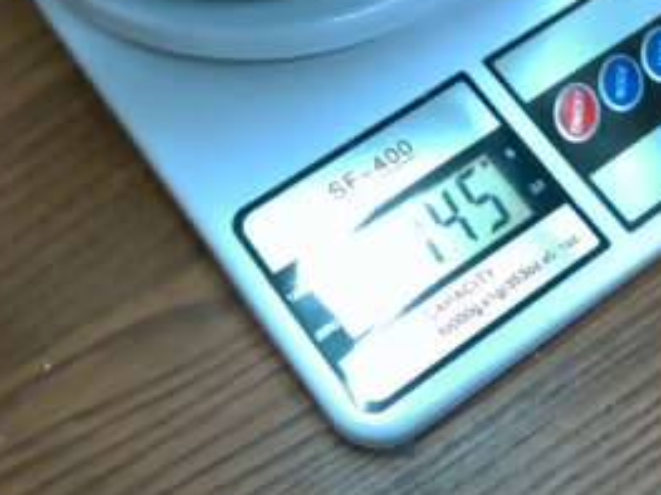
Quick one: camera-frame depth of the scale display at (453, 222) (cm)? The z-distance from the camera to the scale display at (453, 222) is 18.4 centimeters.
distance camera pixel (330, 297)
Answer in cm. The distance from the camera to pixel (330, 297) is 18.0 centimeters.
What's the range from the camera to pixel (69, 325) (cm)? The scene depth at pixel (69, 325) is 20.2 centimeters.
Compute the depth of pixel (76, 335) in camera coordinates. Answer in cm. The scene depth at pixel (76, 335) is 20.1 centimeters.
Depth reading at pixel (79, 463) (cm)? In camera coordinates, pixel (79, 463) has a depth of 18.6 centimeters.
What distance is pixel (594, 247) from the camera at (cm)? From the look of it, pixel (594, 247) is 17.9 centimeters from the camera.
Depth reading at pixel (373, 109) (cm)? Pixel (373, 109) sits 19.6 centimeters from the camera.
